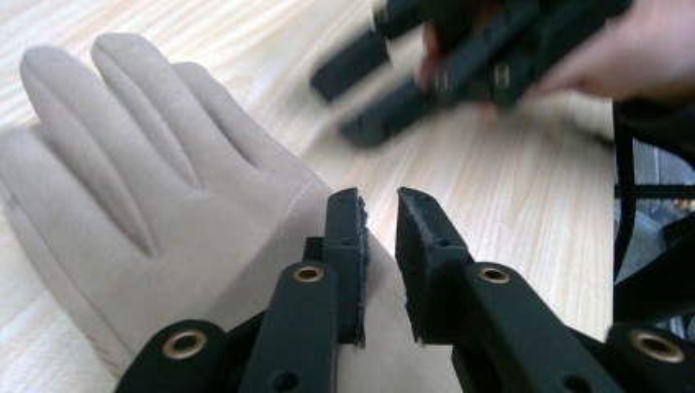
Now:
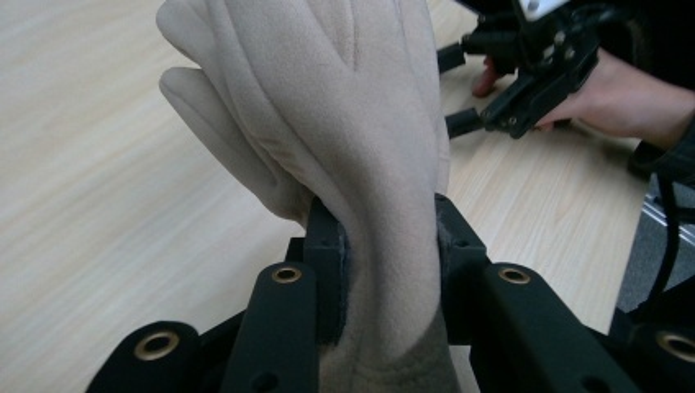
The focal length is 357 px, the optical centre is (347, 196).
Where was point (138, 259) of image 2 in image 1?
out of view
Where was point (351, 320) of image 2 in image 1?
moved
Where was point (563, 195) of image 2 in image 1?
[512, 192]
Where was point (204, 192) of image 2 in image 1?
out of view
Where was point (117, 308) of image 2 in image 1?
out of view
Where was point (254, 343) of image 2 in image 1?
on the gripper
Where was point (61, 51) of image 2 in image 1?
out of view
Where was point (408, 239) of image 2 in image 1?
moved
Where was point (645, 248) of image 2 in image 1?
hidden
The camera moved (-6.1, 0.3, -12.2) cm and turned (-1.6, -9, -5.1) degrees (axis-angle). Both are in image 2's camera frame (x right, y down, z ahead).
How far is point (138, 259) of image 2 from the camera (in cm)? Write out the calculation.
In image 1: out of view, so can't triangulate
Depth by eye ≈ 23.1 cm
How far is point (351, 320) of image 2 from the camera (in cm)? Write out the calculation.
In image 1: it moved, so can't triangulate
Depth by eye ≈ 8.5 cm
